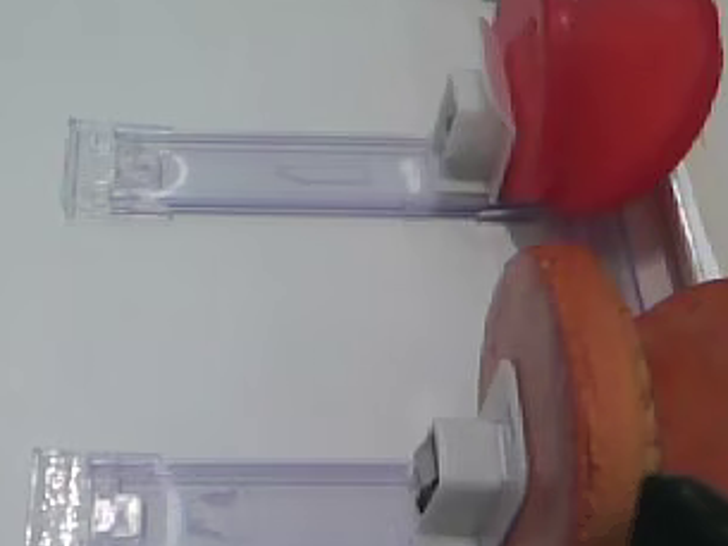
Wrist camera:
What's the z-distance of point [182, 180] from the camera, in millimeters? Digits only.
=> 397
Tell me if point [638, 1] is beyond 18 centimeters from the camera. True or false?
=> True
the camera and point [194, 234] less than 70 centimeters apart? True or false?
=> True
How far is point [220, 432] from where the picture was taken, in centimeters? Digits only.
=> 34.6
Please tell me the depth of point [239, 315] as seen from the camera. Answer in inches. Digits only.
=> 14.6
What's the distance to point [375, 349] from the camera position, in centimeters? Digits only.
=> 36.9
